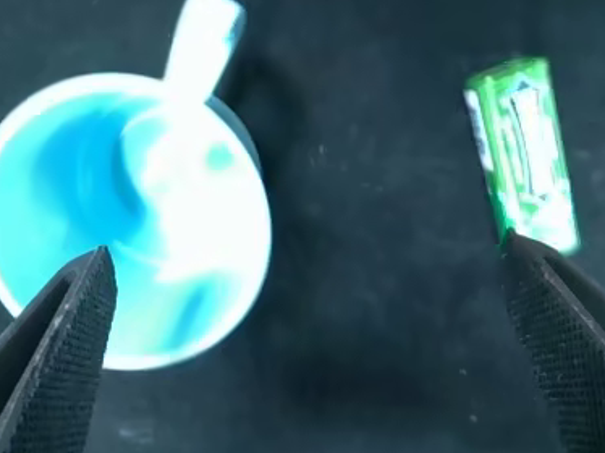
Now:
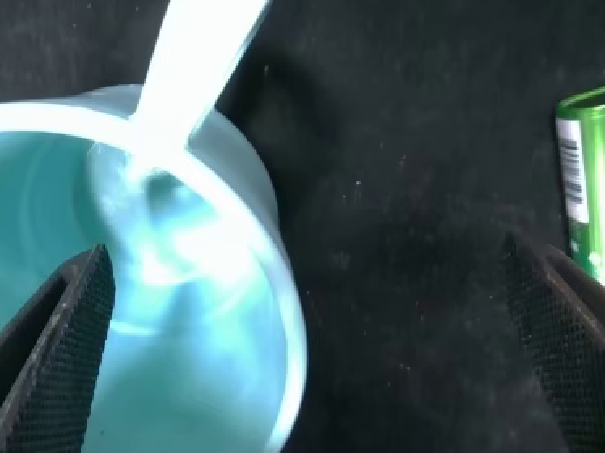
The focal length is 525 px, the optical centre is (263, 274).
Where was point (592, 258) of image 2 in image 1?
[500, 195]
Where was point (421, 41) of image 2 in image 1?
[360, 41]
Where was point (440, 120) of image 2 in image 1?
[379, 98]
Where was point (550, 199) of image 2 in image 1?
[468, 153]
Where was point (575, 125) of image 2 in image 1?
[473, 95]
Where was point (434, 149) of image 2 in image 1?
[376, 120]
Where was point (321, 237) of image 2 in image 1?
[296, 191]
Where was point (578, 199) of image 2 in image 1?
[483, 151]
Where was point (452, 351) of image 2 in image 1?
[405, 280]
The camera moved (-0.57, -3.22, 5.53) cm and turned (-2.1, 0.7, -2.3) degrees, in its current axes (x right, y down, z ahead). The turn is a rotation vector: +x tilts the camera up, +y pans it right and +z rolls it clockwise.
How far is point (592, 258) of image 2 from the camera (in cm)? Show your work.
Same point in image 1: (500, 195)
Lens distortion: small
Without the rotation = (500, 195) rotated by (2.1, -0.7, 2.3) degrees = (497, 185)
Parallax in x = 497 - 592 = -95 px
Pixels from centre = 497 - 263 = 234 px
Depth = (focal length · move right - pixels from centre · move ahead) / parallax = (525 · (-0.57) - 234 · 5.53) / (-95) = (-299.25 - 1294.02) / (-95) = -1593.27 / (-95) = 16.8 cm
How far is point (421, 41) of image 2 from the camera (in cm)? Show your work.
Same point in image 1: (360, 41)
Lens distortion: small
Without the rotation = (360, 41) rotated by (2.1, -0.7, 2.3) degrees = (365, 22)
Parallax in x = 365 - 421 = -56 px
Pixels from centre = 365 - 263 = 102 px
Depth = (focal length · move right - pixels from centre · move ahead) / parallax = (525 · (-0.57) - 102 · 5.53) / (-56) = (-299.25 - 564.06) / (-56) = -863.31 / (-56) = 15.4 cm
